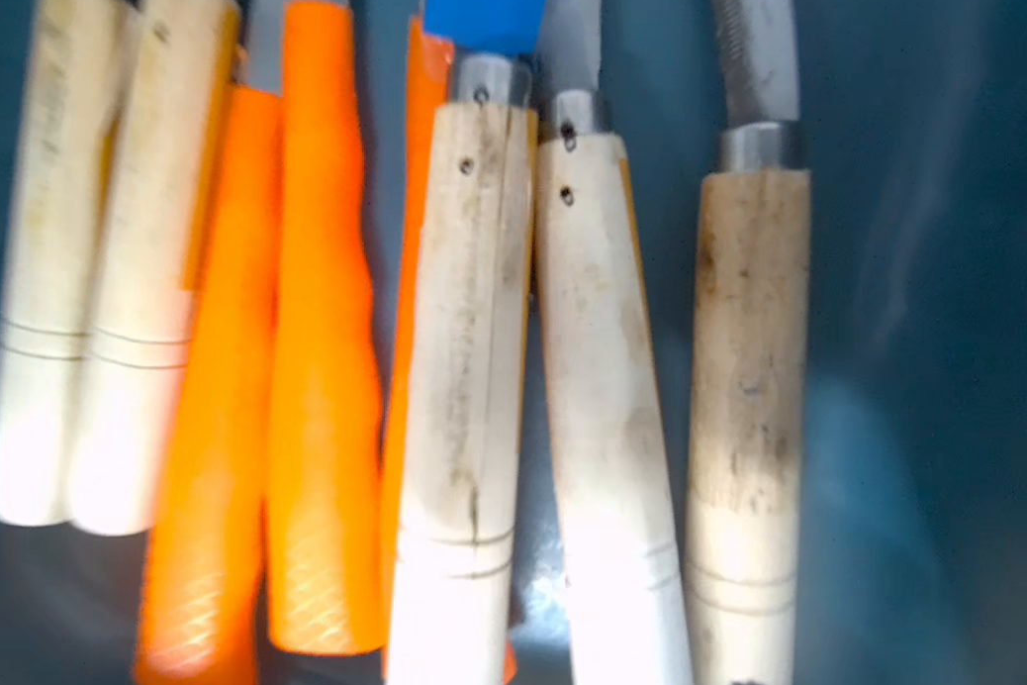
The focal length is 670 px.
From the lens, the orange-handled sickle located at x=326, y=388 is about 16.0 centimeters away.
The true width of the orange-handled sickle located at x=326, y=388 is 2.3 centimeters.
